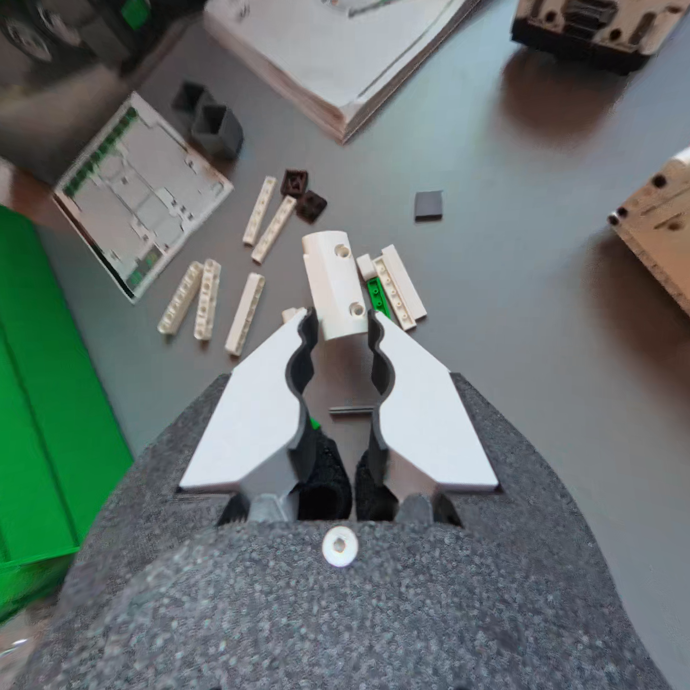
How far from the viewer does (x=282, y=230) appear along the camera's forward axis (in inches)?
7.79

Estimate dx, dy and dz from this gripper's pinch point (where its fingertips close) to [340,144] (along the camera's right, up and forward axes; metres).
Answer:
(-0.003, 0.120, 0.041)

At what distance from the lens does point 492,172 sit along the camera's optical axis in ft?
0.552

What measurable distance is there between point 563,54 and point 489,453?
0.220m

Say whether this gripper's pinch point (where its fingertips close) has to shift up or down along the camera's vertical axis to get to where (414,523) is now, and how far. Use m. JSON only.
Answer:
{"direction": "down", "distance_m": 0.049}

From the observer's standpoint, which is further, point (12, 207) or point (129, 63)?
point (12, 207)

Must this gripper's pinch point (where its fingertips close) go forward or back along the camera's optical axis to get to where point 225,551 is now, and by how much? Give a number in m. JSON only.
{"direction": "back", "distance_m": 0.104}

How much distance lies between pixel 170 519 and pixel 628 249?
216mm

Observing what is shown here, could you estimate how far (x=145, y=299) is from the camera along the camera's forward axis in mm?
220

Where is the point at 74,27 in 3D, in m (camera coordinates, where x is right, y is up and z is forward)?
(-0.190, 0.223, 0.203)

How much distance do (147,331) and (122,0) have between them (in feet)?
0.782

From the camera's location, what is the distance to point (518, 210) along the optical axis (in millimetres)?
162

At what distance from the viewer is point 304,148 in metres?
0.201

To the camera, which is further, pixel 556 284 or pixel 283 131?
pixel 283 131

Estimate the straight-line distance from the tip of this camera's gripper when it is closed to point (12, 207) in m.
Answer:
0.350

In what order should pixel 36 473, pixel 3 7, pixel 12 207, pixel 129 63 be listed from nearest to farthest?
pixel 36 473, pixel 3 7, pixel 129 63, pixel 12 207

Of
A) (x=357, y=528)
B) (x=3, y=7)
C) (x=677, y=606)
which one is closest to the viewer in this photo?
(x=357, y=528)

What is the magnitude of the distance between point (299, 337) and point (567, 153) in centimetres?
17.9

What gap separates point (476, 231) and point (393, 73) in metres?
0.117

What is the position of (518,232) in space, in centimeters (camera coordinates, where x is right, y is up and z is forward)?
(9.6, 6.2, 16.1)

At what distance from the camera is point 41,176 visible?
24.8 centimetres

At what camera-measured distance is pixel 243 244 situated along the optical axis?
20.4 centimetres

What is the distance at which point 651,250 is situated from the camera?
0.433 ft

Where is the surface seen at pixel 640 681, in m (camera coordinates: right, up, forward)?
(0.041, -0.046, 0.040)

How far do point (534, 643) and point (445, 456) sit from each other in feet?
0.107

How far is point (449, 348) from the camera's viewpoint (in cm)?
16.2

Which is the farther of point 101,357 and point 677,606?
point 101,357
